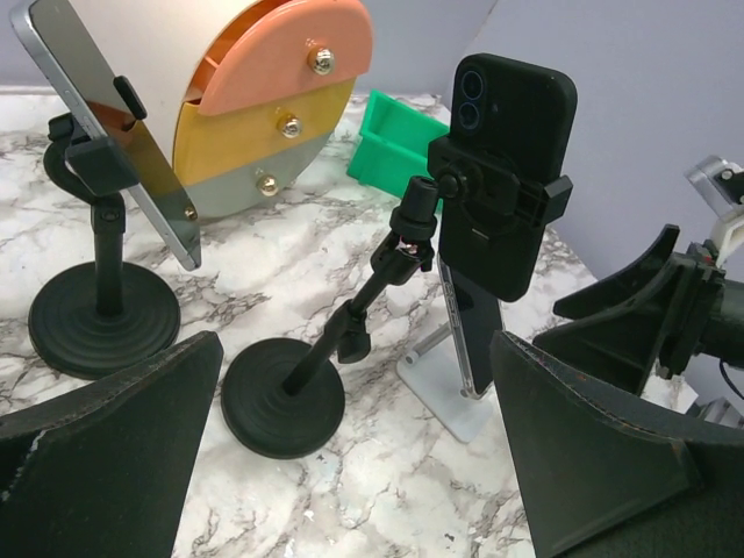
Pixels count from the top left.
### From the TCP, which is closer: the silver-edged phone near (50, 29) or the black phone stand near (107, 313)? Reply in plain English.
It's the silver-edged phone that's closer.

